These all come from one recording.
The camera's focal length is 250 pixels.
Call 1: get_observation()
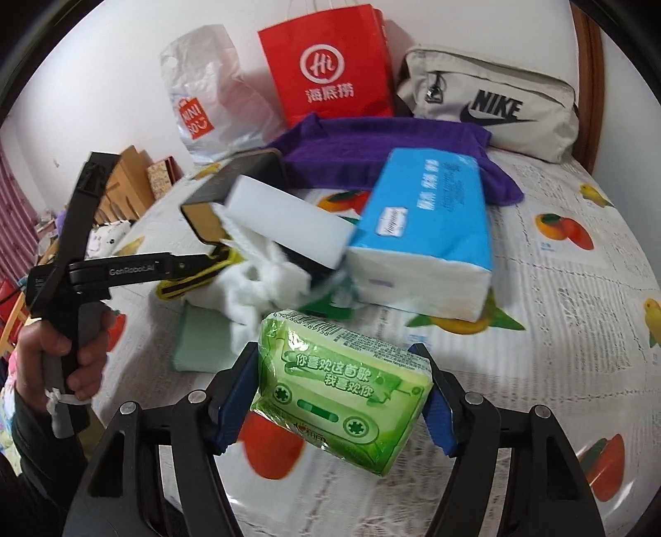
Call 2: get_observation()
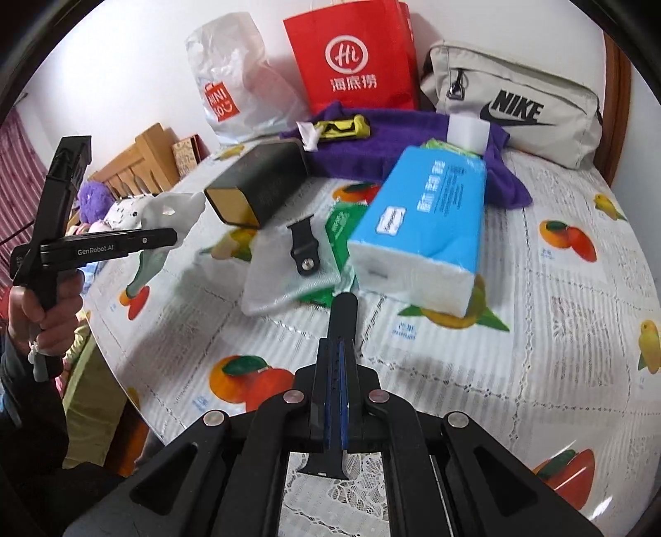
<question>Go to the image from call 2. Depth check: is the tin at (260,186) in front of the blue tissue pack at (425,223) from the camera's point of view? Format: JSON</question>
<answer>{"estimate": false}</answer>
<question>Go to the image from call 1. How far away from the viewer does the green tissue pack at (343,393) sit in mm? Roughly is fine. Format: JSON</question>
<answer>{"estimate_mm": 85}</answer>
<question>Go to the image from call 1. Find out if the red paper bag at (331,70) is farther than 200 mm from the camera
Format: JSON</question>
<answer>{"estimate": true}</answer>
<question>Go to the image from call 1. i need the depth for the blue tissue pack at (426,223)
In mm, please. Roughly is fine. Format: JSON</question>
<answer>{"estimate_mm": 143}</answer>
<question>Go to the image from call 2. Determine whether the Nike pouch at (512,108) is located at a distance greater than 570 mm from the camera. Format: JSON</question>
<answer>{"estimate": false}</answer>
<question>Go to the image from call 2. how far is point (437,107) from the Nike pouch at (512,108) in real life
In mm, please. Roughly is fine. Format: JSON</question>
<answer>{"estimate_mm": 144}</answer>
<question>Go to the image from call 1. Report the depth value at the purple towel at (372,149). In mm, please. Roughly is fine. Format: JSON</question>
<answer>{"estimate_mm": 360}</answer>
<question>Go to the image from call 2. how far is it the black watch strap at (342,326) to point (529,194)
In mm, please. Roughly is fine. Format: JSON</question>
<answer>{"estimate_mm": 264}</answer>
